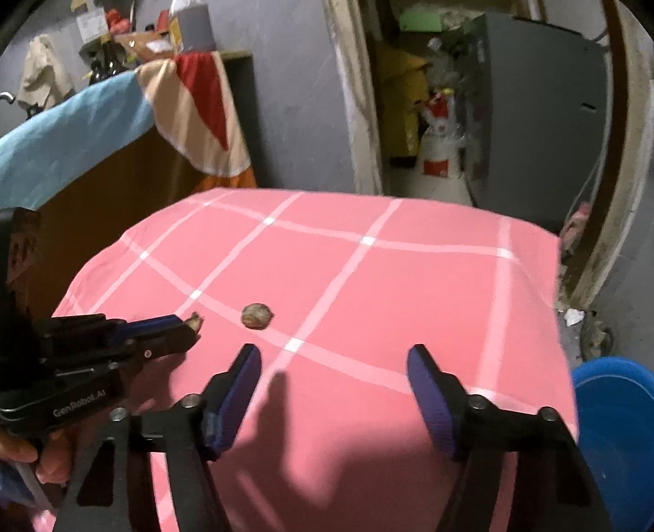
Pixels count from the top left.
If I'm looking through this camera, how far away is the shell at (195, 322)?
It's roughly 0.173 meters from the lens.
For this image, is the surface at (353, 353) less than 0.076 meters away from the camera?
no
